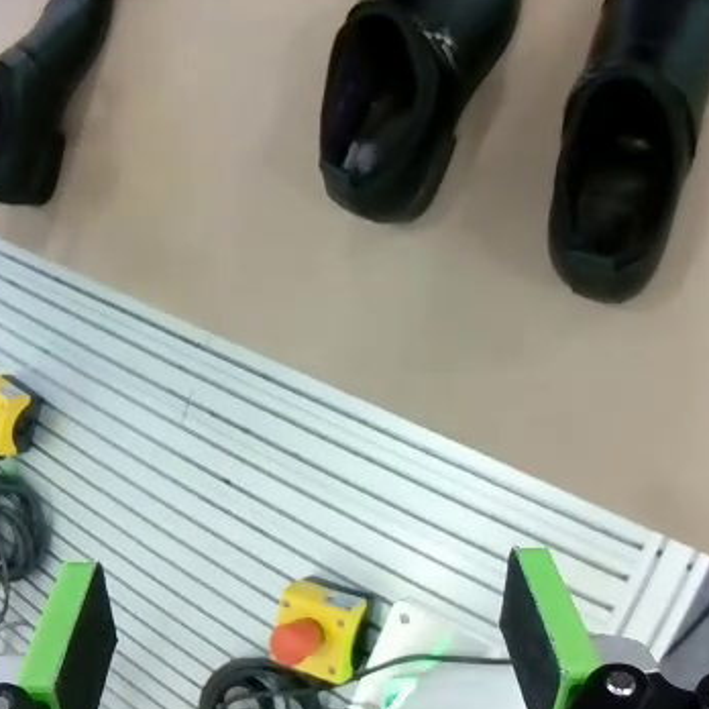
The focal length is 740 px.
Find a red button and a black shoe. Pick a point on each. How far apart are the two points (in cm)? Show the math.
Red button: at (298, 640), depth ≈ 62.1 cm
Black shoe: at (420, 41), depth ≈ 41.8 cm
Gap in the image plane ≈ 44.5 cm
Depth gap = 62.1 - 41.8 = 20.3 cm
Distance = √(gap in the image plane² + depth gap²) = √(44.5² + 20.3²) = 48.9 cm
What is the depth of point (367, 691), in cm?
66.3
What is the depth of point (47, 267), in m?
0.895
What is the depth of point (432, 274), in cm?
51.3
